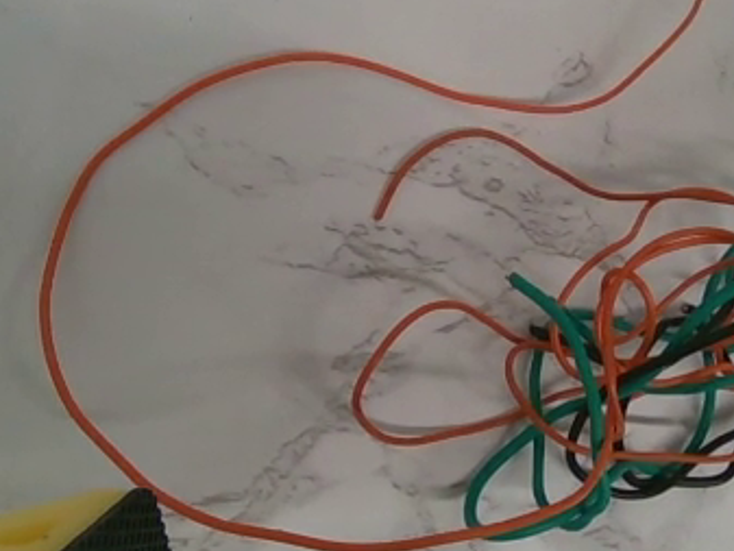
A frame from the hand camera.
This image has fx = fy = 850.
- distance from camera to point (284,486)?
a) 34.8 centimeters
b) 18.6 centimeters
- b
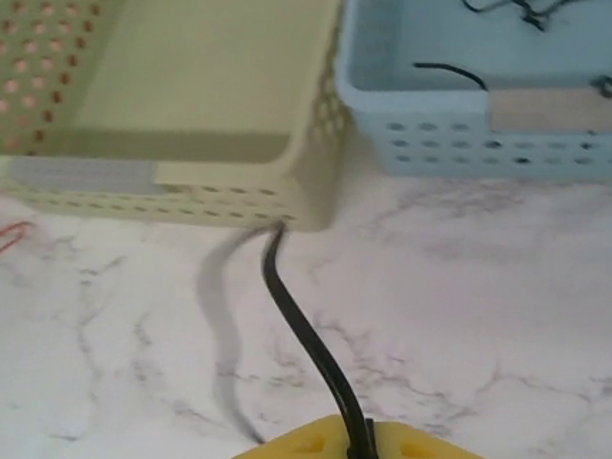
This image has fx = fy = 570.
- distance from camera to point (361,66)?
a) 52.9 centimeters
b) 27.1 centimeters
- b
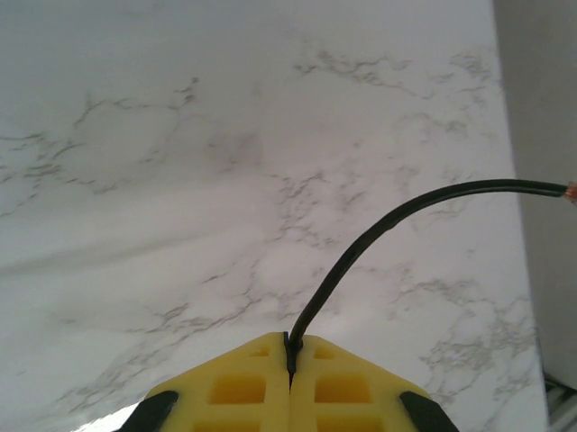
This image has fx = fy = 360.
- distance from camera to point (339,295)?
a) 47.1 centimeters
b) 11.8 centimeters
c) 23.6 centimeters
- c
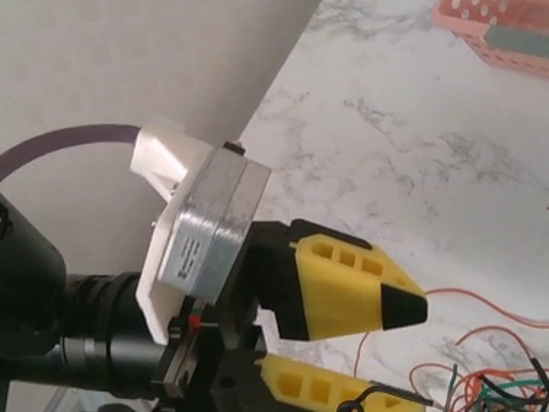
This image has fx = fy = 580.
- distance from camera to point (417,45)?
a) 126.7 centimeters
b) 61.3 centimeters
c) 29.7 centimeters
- b
